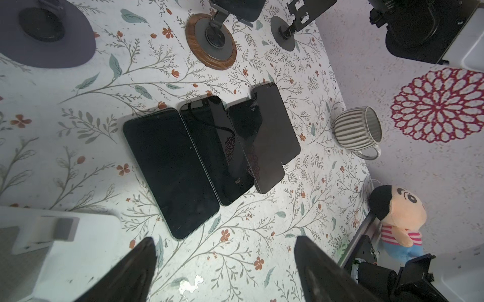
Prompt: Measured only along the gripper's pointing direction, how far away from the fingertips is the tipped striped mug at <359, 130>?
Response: roughly 11.9 inches

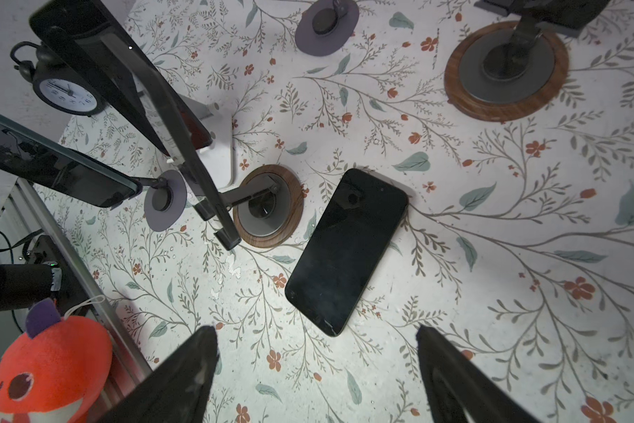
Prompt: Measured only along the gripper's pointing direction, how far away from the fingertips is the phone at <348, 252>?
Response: roughly 4.9 inches

